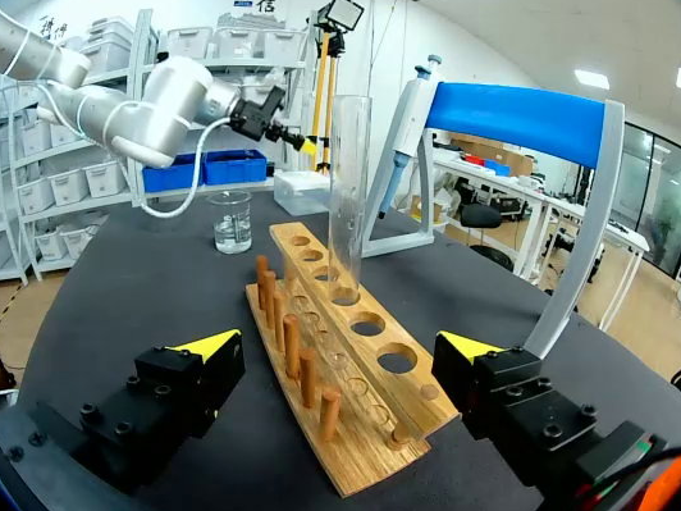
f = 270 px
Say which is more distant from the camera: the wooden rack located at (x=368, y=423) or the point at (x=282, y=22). the point at (x=282, y=22)
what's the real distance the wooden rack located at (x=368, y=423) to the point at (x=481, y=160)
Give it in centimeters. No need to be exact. 220 centimetres
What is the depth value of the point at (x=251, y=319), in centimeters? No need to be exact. 27 centimetres
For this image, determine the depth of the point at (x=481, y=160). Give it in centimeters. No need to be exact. 185 centimetres
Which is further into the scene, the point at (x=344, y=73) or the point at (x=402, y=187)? the point at (x=402, y=187)
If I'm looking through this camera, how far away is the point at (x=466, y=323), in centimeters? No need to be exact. 29 centimetres
